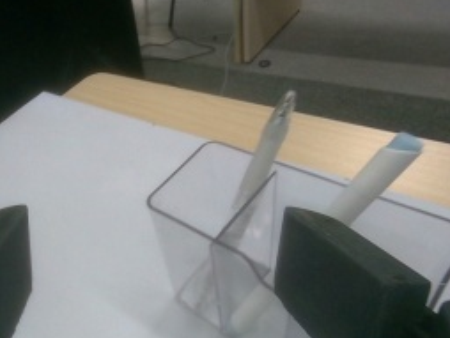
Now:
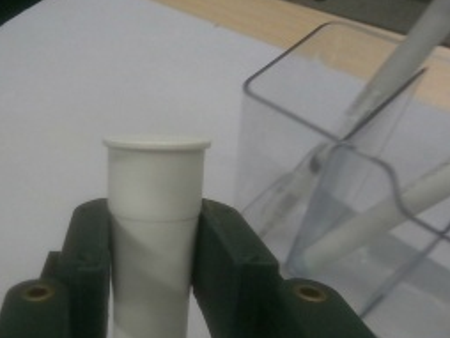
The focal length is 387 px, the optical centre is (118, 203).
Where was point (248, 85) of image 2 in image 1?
[150, 201]
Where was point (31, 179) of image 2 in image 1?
hidden
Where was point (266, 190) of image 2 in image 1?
[189, 272]
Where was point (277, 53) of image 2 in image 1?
[205, 144]
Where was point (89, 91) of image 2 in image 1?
[53, 196]
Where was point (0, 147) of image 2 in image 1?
out of view
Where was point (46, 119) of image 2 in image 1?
hidden
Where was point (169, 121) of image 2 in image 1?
[121, 214]
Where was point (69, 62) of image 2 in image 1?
[35, 173]
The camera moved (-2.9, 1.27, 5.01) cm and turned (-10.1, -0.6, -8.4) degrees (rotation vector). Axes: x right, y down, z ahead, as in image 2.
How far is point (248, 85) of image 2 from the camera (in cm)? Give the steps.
Match in image 1: (150, 201)
Lens distortion: small
With the camera's turn undone = (150, 201) rotated by (10.1, 0.6, 8.4) degrees = (160, 137)
Shift in x = 160 - 248 = -88 px
Pixels from centre = 160 - 118 = 42 px
Depth = (focal length * move right - pixels from centre * move ahead) / shift = (387 * (-2.9) - 42 * 5.01) / (-88) = (-1122.3 - 210.42) / (-88) = -1332.72 / (-88) = 15.1 cm
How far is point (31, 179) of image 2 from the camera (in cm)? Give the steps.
Match in image 1: hidden, so can't triangulate
Depth ≈ 28.1 cm
